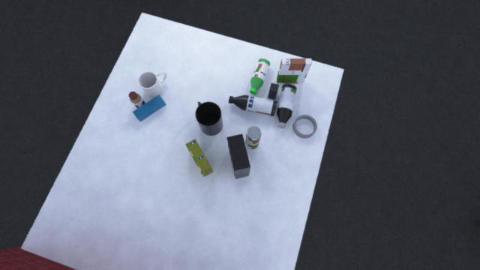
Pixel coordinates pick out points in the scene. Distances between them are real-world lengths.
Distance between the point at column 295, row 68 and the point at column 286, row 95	11 centimetres
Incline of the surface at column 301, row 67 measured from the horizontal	89°
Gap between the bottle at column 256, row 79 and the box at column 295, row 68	4 centimetres
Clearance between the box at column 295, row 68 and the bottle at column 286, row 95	3 centimetres
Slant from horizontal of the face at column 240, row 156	0°
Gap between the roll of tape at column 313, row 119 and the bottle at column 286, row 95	2 centimetres
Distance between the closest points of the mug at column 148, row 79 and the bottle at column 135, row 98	2 centimetres
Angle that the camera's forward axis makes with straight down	17°
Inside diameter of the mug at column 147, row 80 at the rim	7 centimetres
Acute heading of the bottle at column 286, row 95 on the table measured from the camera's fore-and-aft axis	13°
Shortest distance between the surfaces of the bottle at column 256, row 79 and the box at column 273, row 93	3 centimetres
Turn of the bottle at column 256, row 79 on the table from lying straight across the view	70°
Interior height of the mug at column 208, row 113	12 centimetres
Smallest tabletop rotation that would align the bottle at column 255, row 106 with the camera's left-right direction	13°
